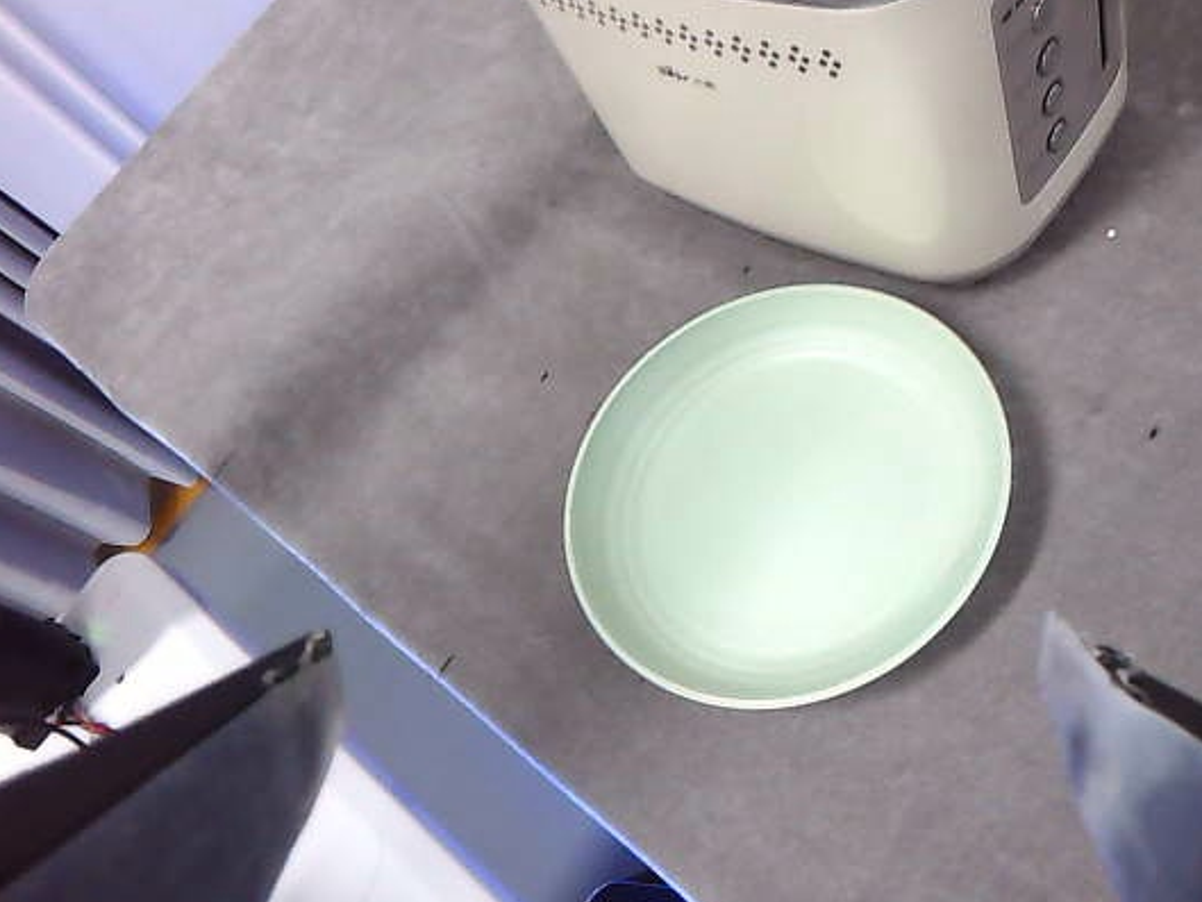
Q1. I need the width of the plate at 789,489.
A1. Approximately 19.6 cm

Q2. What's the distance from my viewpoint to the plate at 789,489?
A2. Approximately 45.4 cm

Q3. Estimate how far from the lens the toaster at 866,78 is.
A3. Approximately 36.1 cm

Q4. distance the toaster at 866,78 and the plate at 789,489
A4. Approximately 17.5 cm

